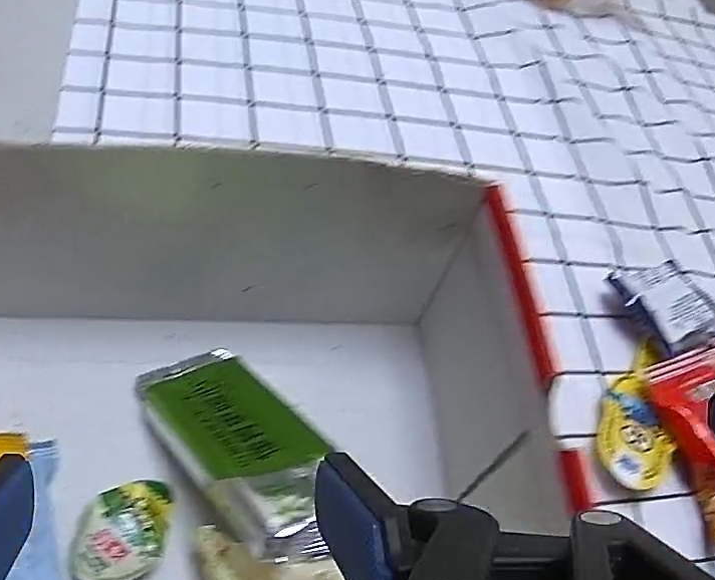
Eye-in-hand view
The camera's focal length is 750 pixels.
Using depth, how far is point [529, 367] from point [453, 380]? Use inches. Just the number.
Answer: 2.9
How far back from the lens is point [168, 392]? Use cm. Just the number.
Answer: 30.7
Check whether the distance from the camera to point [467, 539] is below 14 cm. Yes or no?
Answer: Yes.
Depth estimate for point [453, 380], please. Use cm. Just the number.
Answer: 34.3
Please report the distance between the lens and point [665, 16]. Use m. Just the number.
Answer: 0.726
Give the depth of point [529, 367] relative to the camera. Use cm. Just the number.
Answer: 27.3
